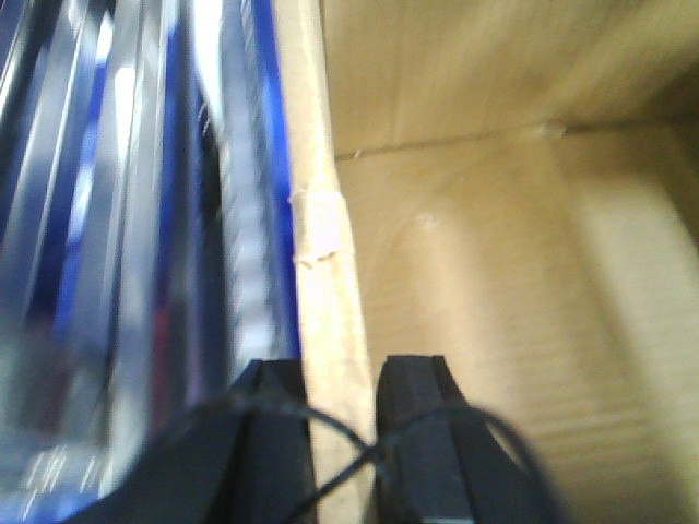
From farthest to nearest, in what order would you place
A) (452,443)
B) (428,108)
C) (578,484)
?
(428,108) > (578,484) > (452,443)

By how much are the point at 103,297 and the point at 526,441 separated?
29.5 centimetres

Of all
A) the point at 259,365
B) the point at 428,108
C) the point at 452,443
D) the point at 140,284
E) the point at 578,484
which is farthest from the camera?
the point at 140,284

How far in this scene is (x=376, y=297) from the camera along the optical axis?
13.06 inches

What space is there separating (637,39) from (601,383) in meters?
0.193

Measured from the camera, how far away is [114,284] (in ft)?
1.288

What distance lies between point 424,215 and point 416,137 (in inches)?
1.99

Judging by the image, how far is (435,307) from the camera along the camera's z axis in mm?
300

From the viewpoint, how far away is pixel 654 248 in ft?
1.097

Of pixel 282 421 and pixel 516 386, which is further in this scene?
pixel 516 386

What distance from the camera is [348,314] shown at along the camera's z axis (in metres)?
0.107

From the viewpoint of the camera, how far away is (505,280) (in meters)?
0.305

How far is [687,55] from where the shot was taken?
325 millimetres

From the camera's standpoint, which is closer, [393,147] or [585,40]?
[585,40]

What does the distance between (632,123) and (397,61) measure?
183 mm

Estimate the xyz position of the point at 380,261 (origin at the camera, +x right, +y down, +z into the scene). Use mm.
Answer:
(28, 15, 337)

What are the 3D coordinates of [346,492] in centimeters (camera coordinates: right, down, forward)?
(0.2, 3.9, 8.3)

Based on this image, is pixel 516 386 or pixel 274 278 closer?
pixel 516 386

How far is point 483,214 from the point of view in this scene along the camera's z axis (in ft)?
1.071

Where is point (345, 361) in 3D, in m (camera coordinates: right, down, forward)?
(0.002, 0.023, 0.100)

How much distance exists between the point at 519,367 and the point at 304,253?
0.714 ft

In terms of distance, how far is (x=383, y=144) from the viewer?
35.4cm

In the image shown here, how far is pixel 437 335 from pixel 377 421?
204 mm
